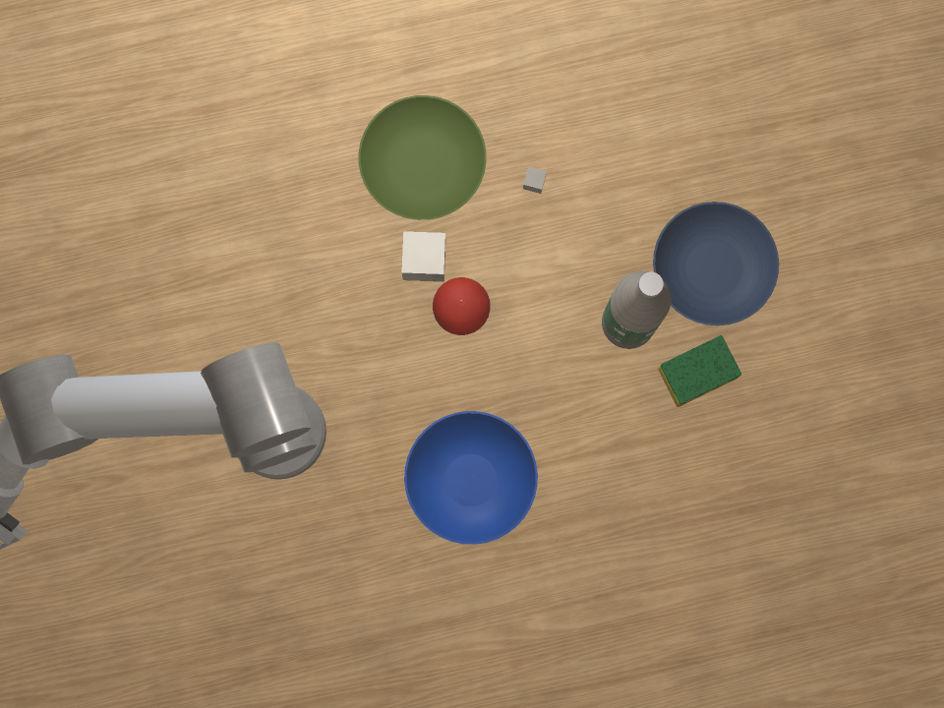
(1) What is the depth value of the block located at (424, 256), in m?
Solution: 2.45 m
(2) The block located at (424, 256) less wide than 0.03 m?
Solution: no
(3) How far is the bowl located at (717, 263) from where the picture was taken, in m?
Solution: 2.51 m
